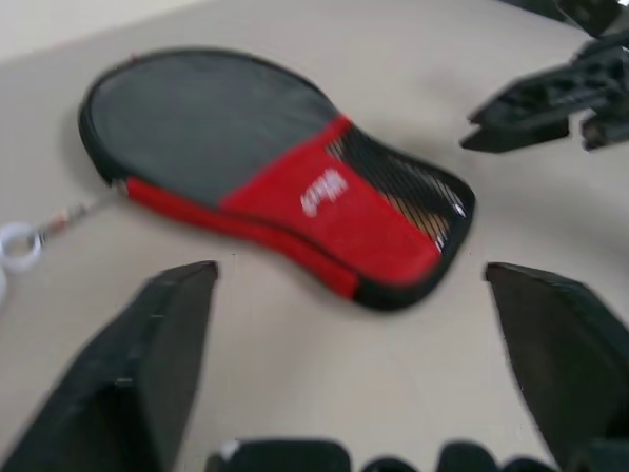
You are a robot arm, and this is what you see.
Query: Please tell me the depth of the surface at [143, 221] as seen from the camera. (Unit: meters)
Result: 0.237 meters
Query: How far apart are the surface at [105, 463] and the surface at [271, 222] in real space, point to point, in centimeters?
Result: 18.2 centimeters
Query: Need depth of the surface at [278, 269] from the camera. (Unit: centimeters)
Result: 23.4 centimeters
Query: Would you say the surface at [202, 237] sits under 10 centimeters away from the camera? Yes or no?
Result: no
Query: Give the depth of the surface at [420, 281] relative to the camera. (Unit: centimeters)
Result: 23.1 centimeters
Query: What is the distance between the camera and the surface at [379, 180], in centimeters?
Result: 27.7 centimeters
